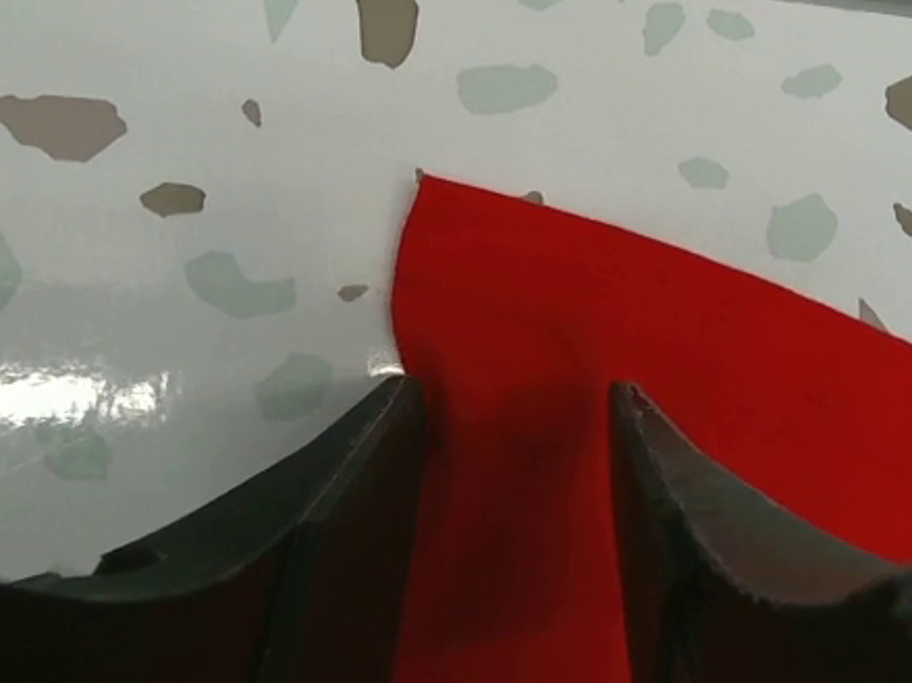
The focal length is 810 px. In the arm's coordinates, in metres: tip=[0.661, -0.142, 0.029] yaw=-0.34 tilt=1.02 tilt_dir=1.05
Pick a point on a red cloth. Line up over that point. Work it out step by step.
Red cloth: at (528, 306)
Going straight down, the gripper lands at: (504, 395)
Error right in the image ~ 0.004 m
Error up in the image ~ 0.017 m
Image right, in the arm's axes = (cos(yaw), sin(yaw)) = (cos(-0.34), sin(-0.34)) = (0.943, -0.333)
Image up, in the arm's axes = (-sin(yaw), cos(yaw)) = (0.333, 0.943)
Move = error right * image right + error up * image up = 0.004 * (0.943, -0.333) + 0.017 * (0.333, 0.943) = (0.009, 0.015) m
Goal = tip + move = (0.661, -0.142) + (0.009, 0.015) = (0.670, -0.127) m
Distance to move = sqrt(0.009**2 + 0.015**2) = 0.017 m
Lined up to begin with (within 0.02 m)? 0.017 < 0.02, so yes
